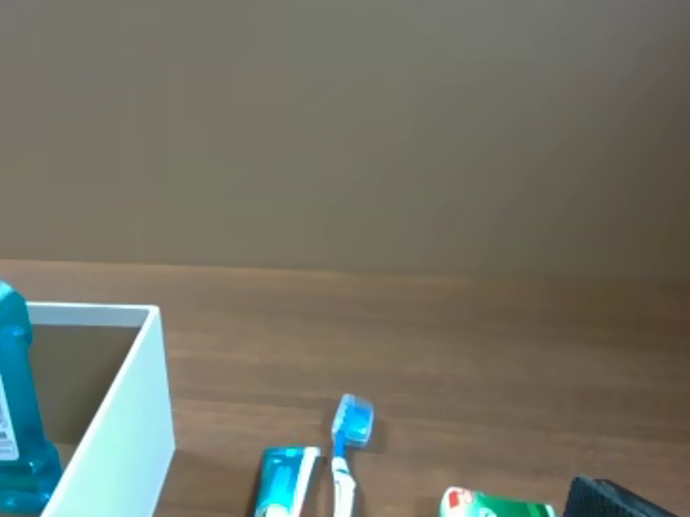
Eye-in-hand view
Operator: Depth to the spot at pixel <131, 167>, please. (Unit: centimeters) Round it. Just the number.
Robot: 59
Operator: Of the spot at pixel <253, 292> and the spot at pixel <363, 410>, which lies nearer to the camera?
Robot: spot at pixel <363, 410>
Operator: The spot at pixel <253, 292> and the spot at pixel <328, 296>: distance, in centimeters? Round it. Just the number.
Robot: 7
Operator: If I'm looking through this camera, how far away is the spot at pixel <218, 247>, in centimeters? Round it. Just the number.
Robot: 63
